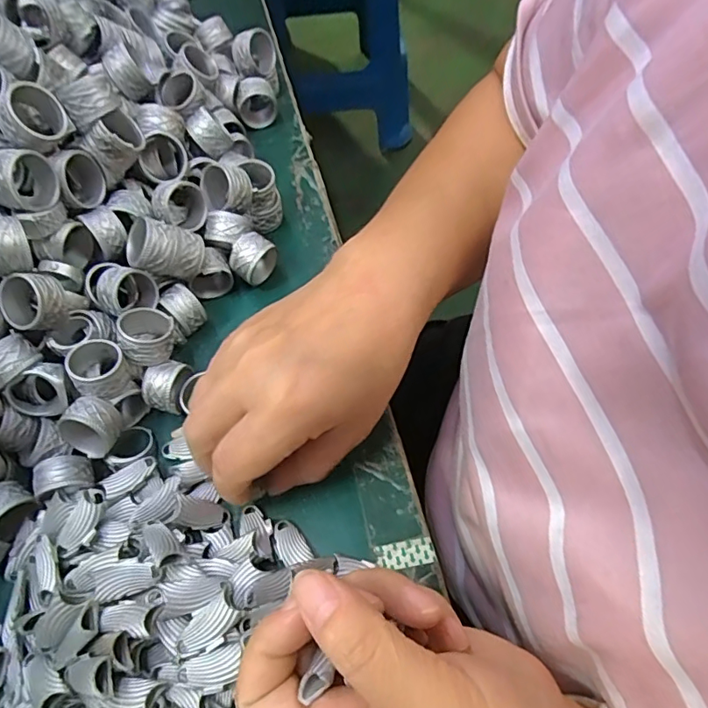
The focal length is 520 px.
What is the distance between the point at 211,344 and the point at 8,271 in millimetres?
106

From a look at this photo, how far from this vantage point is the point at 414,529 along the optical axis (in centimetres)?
25.0

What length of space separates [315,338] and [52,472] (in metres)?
0.150

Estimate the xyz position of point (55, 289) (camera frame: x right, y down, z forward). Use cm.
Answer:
(-15.0, -3.0, 26.4)

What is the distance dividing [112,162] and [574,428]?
10.49 inches

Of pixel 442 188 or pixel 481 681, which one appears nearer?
pixel 481 681

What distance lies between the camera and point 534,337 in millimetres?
213

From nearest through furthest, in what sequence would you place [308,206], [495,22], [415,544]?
[415,544], [308,206], [495,22]

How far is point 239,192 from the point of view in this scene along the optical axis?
314 millimetres

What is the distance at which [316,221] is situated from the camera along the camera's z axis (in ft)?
1.169

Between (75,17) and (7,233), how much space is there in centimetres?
15.8

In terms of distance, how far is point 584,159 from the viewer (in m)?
0.195

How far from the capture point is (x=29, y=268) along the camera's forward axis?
262 mm

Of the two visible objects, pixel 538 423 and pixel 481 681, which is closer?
pixel 481 681

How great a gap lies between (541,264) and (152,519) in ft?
0.675

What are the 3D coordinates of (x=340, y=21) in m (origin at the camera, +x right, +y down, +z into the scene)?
(-0.035, -0.784, 1.372)

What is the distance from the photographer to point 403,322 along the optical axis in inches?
9.24

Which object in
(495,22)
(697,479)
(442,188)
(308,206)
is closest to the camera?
(697,479)

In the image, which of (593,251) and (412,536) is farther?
(412,536)

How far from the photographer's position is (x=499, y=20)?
1490 mm

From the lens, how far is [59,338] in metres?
0.276

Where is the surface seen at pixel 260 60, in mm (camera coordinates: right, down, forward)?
(-68, -207, 406)

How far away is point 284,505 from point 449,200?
0.573 feet
